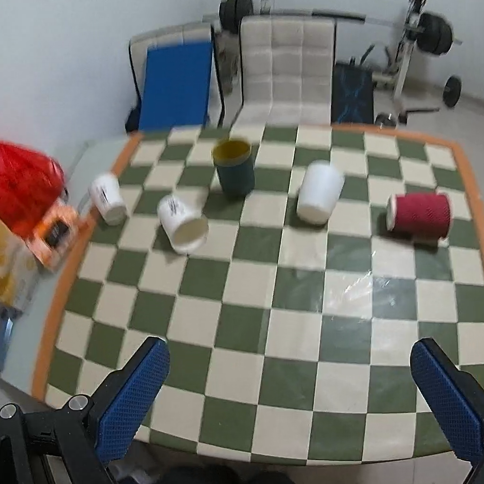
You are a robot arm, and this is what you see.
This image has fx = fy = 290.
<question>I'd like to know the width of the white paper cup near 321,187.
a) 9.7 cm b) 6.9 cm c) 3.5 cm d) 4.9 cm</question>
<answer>b</answer>
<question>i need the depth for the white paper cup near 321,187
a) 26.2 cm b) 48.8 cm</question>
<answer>b</answer>
